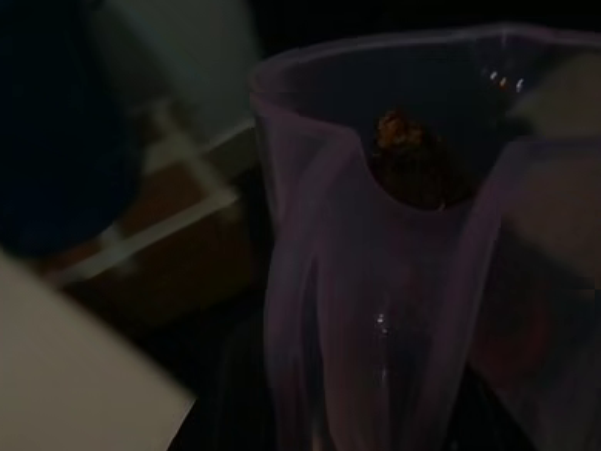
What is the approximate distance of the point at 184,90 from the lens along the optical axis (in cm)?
94.5

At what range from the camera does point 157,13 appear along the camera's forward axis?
0.885m

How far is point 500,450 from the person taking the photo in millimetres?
70

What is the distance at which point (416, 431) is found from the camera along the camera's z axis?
79mm

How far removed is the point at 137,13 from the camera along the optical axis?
88.0 centimetres

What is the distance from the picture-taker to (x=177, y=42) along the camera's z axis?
91.0 cm
